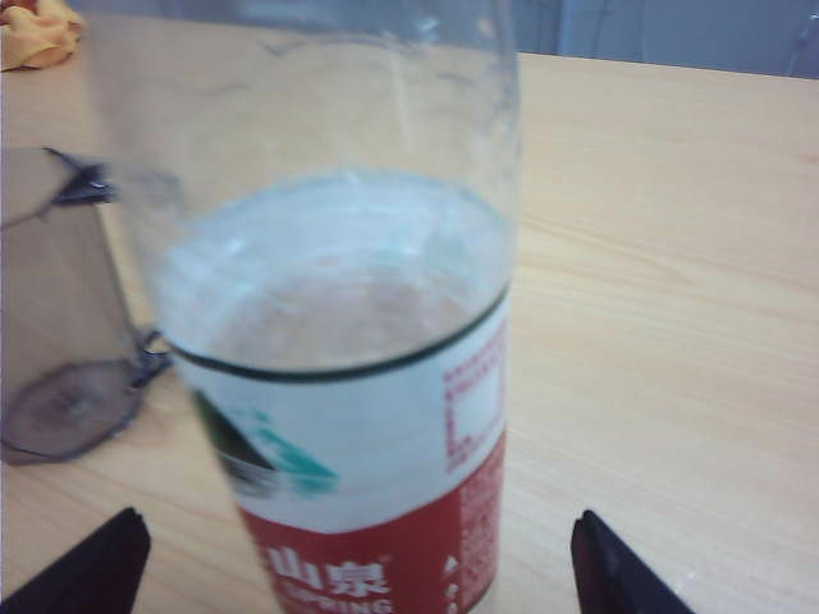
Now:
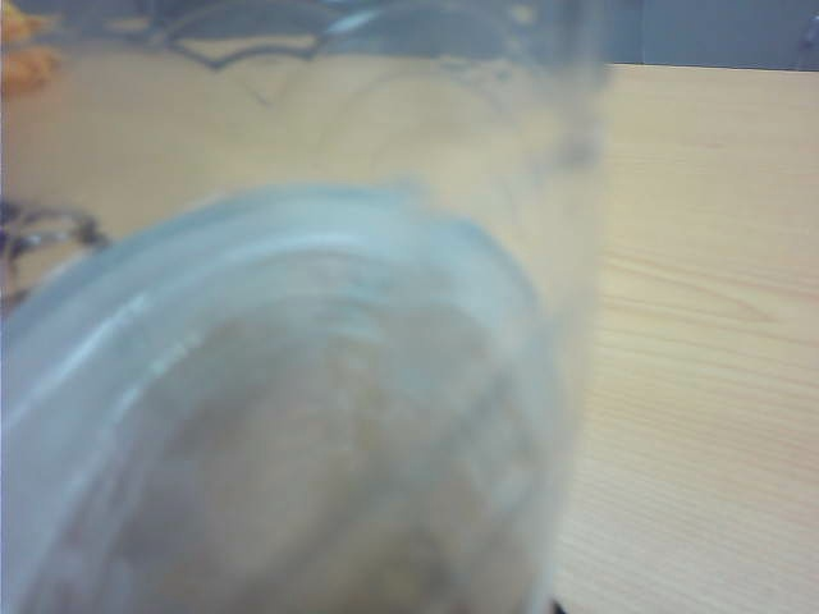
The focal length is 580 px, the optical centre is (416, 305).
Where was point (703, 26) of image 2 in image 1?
[702, 20]
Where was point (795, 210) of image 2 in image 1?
[731, 197]
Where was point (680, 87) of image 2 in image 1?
[655, 84]
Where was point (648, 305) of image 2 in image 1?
[595, 268]
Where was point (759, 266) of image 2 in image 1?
[691, 242]
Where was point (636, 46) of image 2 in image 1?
[637, 37]
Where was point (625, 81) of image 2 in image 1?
[607, 76]
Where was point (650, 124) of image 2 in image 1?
[623, 118]
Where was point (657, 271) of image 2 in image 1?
[607, 243]
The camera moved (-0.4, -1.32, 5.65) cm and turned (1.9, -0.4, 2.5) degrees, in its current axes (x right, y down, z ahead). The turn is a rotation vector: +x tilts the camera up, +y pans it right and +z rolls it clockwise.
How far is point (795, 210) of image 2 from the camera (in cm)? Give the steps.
In image 1: (731, 197)
Lens distortion: small
Without the rotation = (731, 197) rotated by (-1.9, 0.4, -2.5) degrees = (730, 203)
Shift in x = 730 − 795 = -65 px
Pixels from centre = 730 − 416 = 314 px
Depth = (focal length × move right − pixels from centre × move ahead) ÷ shift = (580 × (-0.4) − 314 × 5.65) ÷ (-65) = (-232 − 1774.1) ÷ (-65) = -2006.1 ÷ (-65) = 30.9 cm
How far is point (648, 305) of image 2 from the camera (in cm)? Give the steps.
In image 1: (595, 268)
Lens distortion: small
Without the rotation = (595, 268) rotated by (-1.9, 0.4, -2.5) degrees = (598, 279)
Shift in x = 598 − 648 = -50 px
Pixels from centre = 598 − 416 = 182 px
Depth = (focal length × move right − pixels from centre × move ahead) ÷ shift = (580 × (-0.4) − 182 × 5.65) ÷ (-50) = (-232 − 1028.3) ÷ (-50) = -1260.3 ÷ (-50) = 25.2 cm
